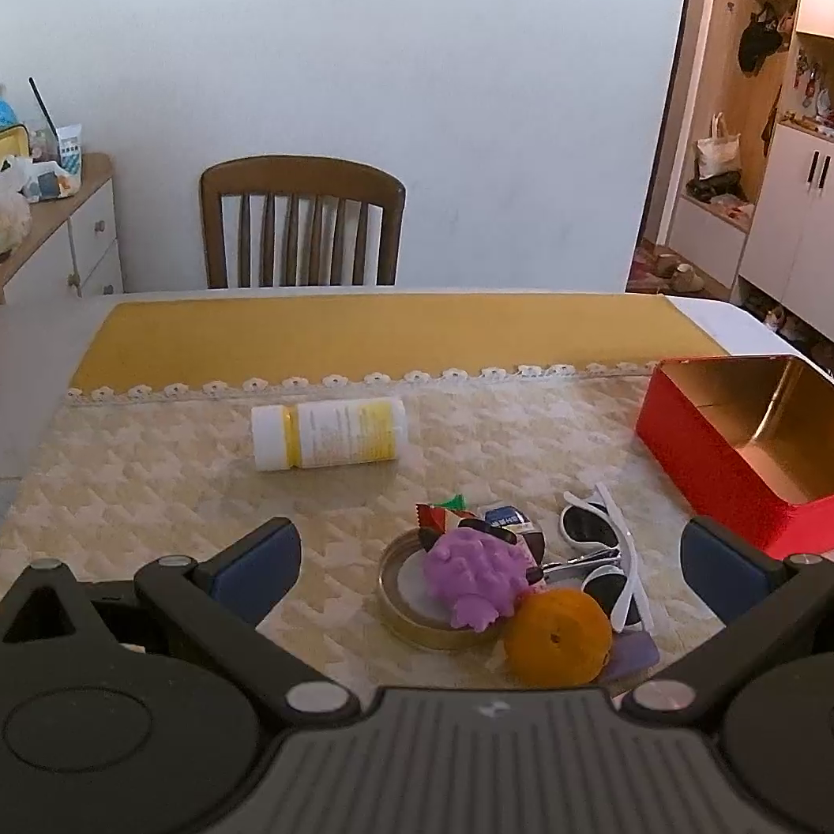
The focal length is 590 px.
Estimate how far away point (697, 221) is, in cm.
299.3
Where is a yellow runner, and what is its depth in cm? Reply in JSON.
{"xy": [388, 338], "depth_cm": 57.0}
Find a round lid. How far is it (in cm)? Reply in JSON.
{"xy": [411, 591], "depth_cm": 30.4}
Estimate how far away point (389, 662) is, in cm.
28.2
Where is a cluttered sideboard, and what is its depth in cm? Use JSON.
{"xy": [16, 204], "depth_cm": 62.6}
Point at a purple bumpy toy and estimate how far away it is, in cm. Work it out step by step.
Position in the image: (475, 576)
Endpoints: (447, 528), (511, 616)
Span in the image = sqrt((511 - 447)^2 + (616 - 528)^2) = 109 px
Actual span ≈ 5.4 cm
Depth = focal length * actual span / span in the image = 590 * 5.4 / 109 = 29.2 cm
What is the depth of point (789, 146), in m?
2.283
